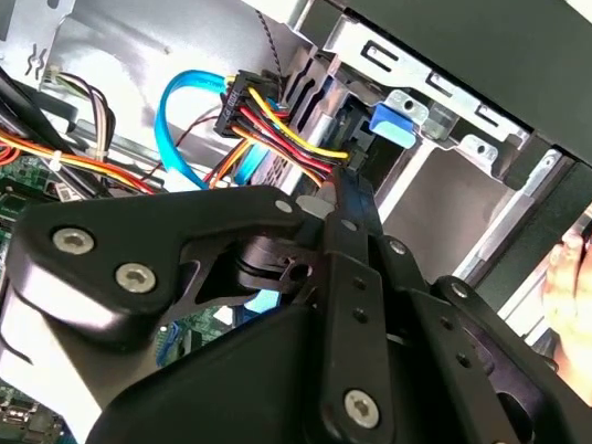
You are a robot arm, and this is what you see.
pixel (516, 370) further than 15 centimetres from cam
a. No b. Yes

a. No

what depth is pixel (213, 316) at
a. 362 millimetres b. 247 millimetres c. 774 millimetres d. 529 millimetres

a. 362 millimetres

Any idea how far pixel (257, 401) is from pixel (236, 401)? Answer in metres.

0.003 metres

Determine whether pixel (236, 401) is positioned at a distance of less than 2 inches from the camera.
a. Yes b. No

b. No

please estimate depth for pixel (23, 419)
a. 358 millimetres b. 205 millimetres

a. 358 millimetres

